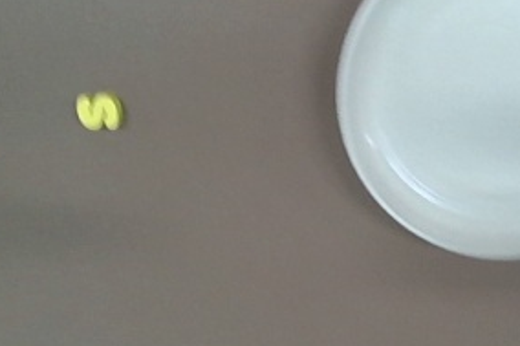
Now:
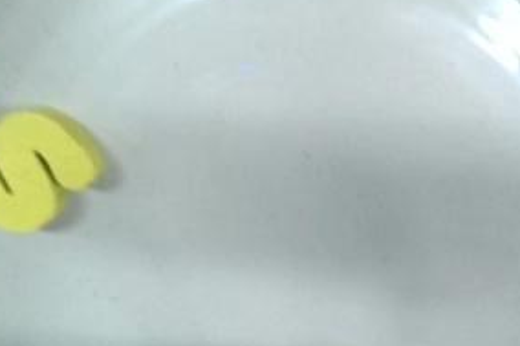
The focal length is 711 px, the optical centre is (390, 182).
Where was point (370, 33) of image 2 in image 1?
[516, 9]
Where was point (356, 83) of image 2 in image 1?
[513, 28]
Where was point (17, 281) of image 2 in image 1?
[406, 115]
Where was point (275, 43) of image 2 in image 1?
[483, 18]
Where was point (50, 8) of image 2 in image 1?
[411, 21]
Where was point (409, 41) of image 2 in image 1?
out of view
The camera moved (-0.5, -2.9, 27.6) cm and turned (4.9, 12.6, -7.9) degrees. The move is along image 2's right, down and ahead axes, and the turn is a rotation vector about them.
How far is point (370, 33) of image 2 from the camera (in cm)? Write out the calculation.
Match in image 1: (516, 9)
Lens distortion: small
With the camera's turn undone = (516, 9) rotated by (-4.9, -12.6, 7.9) degrees = (376, 82)
Shift in y = 82 − 33 = 49 px
Pixels from centre = 82 − 182 = -100 px
Depth = (focal length × move down − pixels from centre × move ahead) / shift = (711 × (-2.9) − (-100) × 27.6) / 49 = (-2061.9 − (-2760)) / 49 = 698.1 / 49 = 14.2 cm
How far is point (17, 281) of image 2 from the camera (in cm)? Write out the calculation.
Match in image 1: (406, 115)
Lens distortion: small
With the camera's turn undone = (406, 115) rotated by (-4.9, -12.6, 7.9) degrees = (254, 167)
Shift in x = 254 − 17 = 237 px
Pixels from centre = 254 − 390 = -136 px
Depth = (focal length × move right − pixels from centre × move ahead) / shift = (711 × (-0.5) − (-136) × 27.6) / 237 = (-355.5 − (-3753.6)) / 237 = 3398.1 / 237 = 14.3 cm
